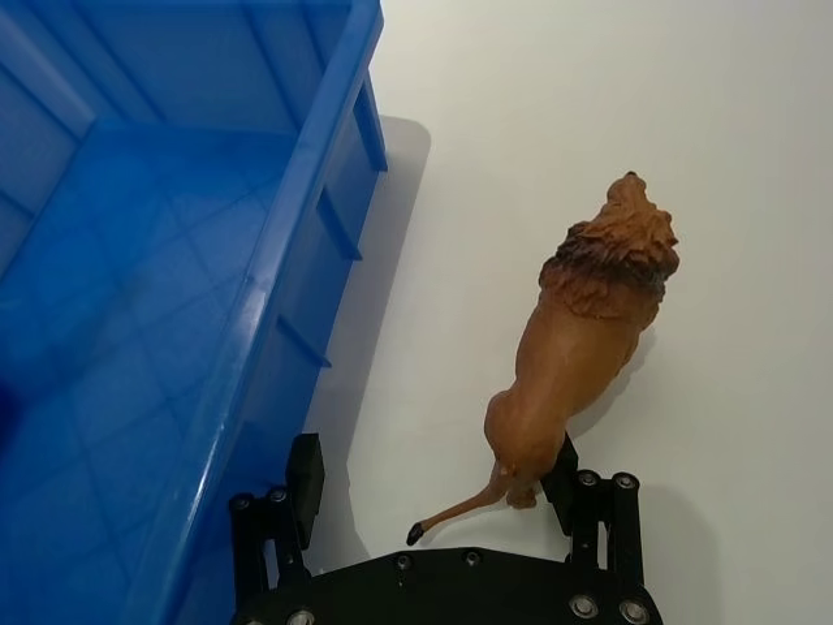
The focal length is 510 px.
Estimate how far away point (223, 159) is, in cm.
25.4
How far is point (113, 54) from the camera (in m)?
0.230
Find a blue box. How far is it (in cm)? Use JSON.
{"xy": [267, 313], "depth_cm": 14.3}
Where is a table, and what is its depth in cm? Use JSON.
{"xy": [496, 155], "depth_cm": 23.8}
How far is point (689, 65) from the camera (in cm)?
24.1
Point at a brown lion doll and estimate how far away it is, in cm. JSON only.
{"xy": [586, 326], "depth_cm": 14.8}
